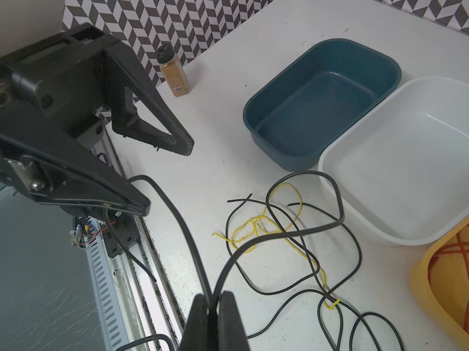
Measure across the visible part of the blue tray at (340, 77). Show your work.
Physical size ≈ 26.0 cm
Opposite edges: (262, 149), (371, 49)
Size in the image = √((371 − 262)² + (149 − 49)²) = 148 px
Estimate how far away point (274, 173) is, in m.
0.420
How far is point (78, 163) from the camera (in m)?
0.111
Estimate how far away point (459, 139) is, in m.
0.345
